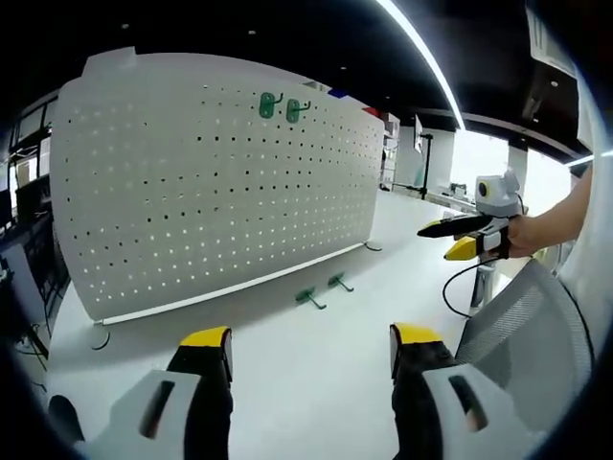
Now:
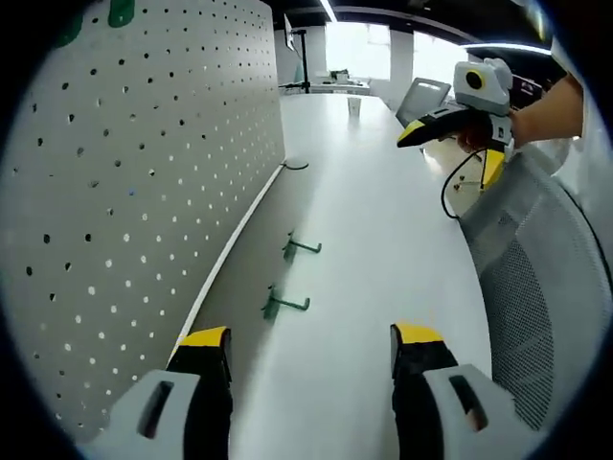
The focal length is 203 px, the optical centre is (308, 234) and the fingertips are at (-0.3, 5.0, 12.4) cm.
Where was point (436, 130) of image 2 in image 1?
[450, 229]
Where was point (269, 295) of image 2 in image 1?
[307, 291]
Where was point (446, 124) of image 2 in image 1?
[460, 226]
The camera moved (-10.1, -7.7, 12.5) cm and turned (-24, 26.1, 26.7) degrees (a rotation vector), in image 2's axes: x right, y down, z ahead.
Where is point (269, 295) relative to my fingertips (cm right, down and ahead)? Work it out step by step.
Match in image 1: (307, 291)
Lens distortion: small
Without the rotation = (307, 291) rotated by (24, -26.1, -26.7) degrees = (219, 224)
Parallax in y = 224 − 295 = -71 px
Pixels from centre = 224 − 234 = -10 px
Depth = (focal length × move down − pixels from centre × move ahead) / parallax = (203 × (-7.7) − (-10) × 12.5) / (-71) = (-1563.1 − (-125)) / (-71) = -1438.1 / (-71) = 20.3 cm
Right of the camera ≈ -4.1 cm
Down from the camera ≈ 6.4 cm
Offset = (right, down, depth) − fingertips = (-4.1, 6.4, 20.3) − (-0.3, 5.0, 12.4) = (-3.8, 1.4, 7.9) cm
Between the fingers? no
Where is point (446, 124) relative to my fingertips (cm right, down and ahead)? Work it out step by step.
Match in image 1: (460, 226)
Lens distortion: large, but it mostly cancels out here
Without the rotation = (460, 226) rotated by (24, -26.1, -26.7) degrees = (324, 99)
Parallax in x = 324 − 446 = -122 px
Pixels from centre = 324 − 308 = 16 px
Depth = (focal length × move right − pixels from centre × move ahead) / parallax = (203 × (-10.1) − 16 × 12.5) / (-122) = (-2050.3 − 200) / (-122) = -2250.3 / (-122) = 18.4 cm
Right of the camera ≈ 17.5 cm
Down from the camera ≈ -14.0 cm
Offset = (right, down, depth) − fingertips = (17.5, -14.0, 18.4) − (-0.3, 5.0, 12.4) = (17.8, -19.0, 6.0) cm
Between the fingers? no
